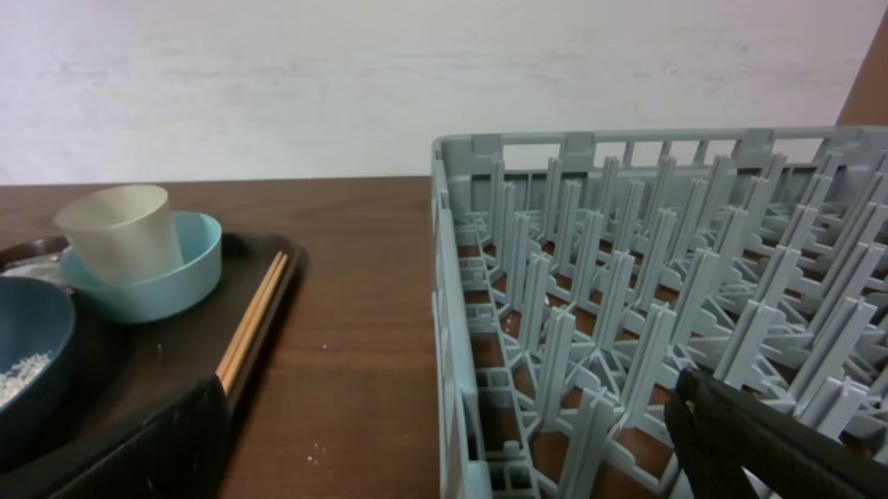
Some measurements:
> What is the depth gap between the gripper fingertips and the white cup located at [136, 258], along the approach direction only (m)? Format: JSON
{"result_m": 0.23}
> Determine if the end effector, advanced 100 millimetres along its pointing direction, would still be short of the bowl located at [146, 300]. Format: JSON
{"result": true}
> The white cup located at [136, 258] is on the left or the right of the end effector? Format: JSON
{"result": "left"}
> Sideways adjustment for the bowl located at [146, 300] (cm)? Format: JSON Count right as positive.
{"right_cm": -23}
